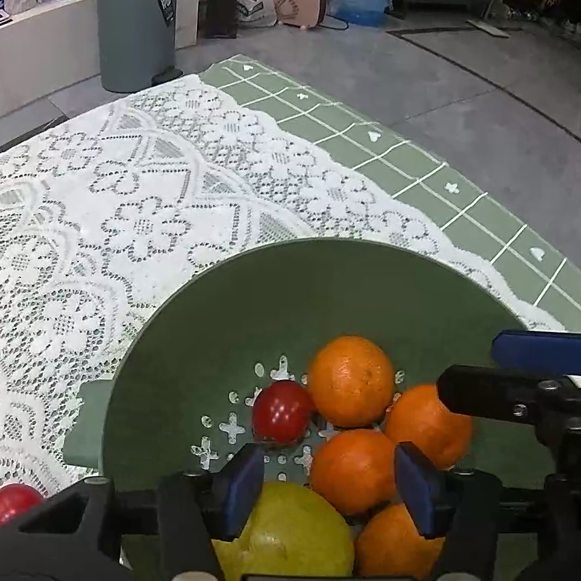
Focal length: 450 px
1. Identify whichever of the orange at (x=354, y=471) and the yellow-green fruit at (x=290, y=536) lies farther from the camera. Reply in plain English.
Of the orange at (x=354, y=471) and the yellow-green fruit at (x=290, y=536), the one farther from the camera is the orange.
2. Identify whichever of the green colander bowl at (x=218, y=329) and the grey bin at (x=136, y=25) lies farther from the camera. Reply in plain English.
Of the green colander bowl at (x=218, y=329) and the grey bin at (x=136, y=25), the one farther from the camera is the grey bin.
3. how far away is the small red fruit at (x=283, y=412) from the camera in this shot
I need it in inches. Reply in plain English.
The estimated depth of the small red fruit at (x=283, y=412) from the camera is 8.5 in.
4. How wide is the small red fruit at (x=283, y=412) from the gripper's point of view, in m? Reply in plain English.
The small red fruit at (x=283, y=412) is roughly 0.030 m across.
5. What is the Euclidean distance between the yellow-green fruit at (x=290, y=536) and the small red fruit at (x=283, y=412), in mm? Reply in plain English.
The distance separating the yellow-green fruit at (x=290, y=536) and the small red fruit at (x=283, y=412) is roughly 75 mm.
